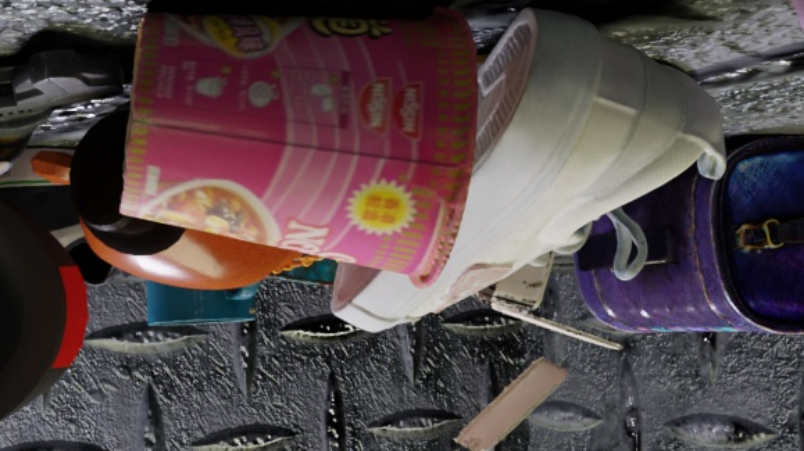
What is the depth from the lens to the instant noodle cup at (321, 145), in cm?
43.8
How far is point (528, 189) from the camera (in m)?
0.49
